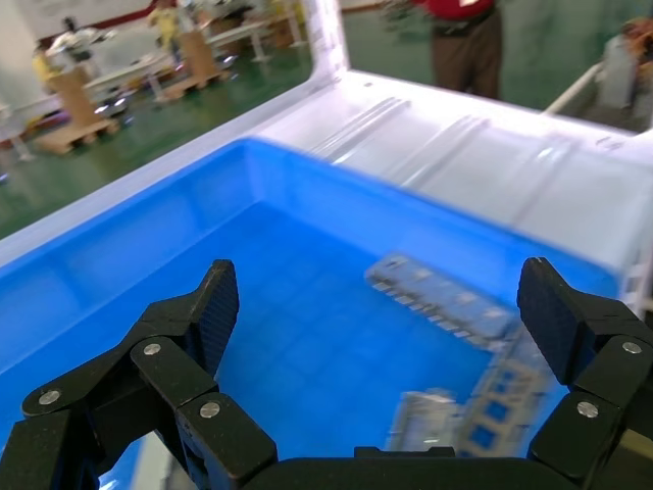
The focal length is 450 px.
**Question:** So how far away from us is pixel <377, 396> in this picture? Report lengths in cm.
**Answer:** Pixel <377, 396> appears at a camera distance of 29.7 centimeters.

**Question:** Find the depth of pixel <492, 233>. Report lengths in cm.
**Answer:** From the viewpoint of this photo, pixel <492, 233> is 31.3 centimeters away.

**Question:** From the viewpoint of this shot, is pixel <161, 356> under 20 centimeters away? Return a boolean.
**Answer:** true

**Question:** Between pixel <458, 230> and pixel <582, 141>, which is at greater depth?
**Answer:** Between pixel <582, 141> and pixel <458, 230>, the one that lies farther from the camera is pixel <582, 141>.

